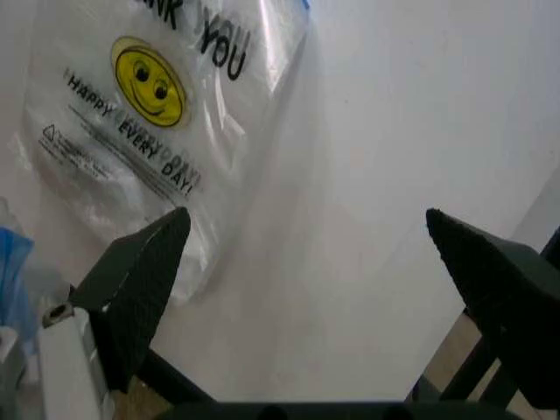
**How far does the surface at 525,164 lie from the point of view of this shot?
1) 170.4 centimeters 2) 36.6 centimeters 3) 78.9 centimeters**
2) 36.6 centimeters

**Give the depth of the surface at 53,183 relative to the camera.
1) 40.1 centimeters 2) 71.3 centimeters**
1) 40.1 centimeters

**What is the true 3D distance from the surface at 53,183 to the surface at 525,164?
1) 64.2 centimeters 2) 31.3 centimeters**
1) 64.2 centimeters

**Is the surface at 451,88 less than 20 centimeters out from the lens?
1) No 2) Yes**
1) No

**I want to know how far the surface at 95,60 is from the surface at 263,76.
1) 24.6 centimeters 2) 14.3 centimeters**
1) 24.6 centimeters

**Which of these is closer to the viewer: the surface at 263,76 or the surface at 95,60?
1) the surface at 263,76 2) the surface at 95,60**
1) the surface at 263,76

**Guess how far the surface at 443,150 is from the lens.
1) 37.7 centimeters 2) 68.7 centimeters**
1) 37.7 centimeters

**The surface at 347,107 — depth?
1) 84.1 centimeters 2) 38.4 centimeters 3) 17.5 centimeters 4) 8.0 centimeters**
2) 38.4 centimeters

